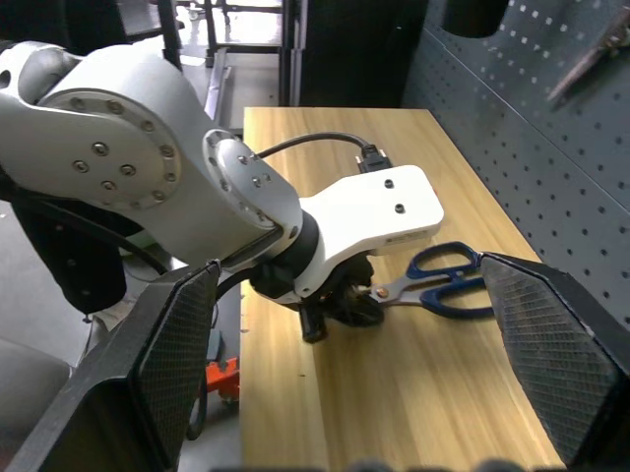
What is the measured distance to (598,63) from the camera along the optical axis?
30.0 centimetres

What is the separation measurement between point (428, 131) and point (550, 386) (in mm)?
535

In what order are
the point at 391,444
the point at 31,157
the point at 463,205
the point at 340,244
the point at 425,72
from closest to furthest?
1. the point at 31,157
2. the point at 340,244
3. the point at 391,444
4. the point at 463,205
5. the point at 425,72

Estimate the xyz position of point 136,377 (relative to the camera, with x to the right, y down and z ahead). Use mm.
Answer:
(-28, 23, 62)

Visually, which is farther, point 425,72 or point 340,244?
point 425,72

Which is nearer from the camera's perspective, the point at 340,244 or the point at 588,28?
the point at 340,244

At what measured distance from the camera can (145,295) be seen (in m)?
0.080

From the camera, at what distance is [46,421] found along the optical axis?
2.19 inches

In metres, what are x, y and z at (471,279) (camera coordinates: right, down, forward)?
(0.144, 0.039, 0.347)

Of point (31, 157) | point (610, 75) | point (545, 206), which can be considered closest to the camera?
point (31, 157)

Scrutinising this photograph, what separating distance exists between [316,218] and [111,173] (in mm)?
114

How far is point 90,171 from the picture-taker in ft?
0.497

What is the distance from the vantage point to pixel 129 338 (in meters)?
0.068

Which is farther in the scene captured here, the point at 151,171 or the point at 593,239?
the point at 593,239

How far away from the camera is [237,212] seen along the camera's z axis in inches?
6.91

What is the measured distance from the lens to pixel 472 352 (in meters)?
0.300

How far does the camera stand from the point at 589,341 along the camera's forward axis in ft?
0.214

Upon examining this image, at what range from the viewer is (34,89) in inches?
5.48

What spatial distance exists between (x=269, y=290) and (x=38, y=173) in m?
0.121

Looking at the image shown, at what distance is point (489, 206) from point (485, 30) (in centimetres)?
18.1

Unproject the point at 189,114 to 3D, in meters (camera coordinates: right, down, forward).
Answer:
(-0.050, -0.051, 0.163)

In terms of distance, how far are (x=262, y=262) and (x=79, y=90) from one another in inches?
4.51

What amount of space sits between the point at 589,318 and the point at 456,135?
20.05 inches
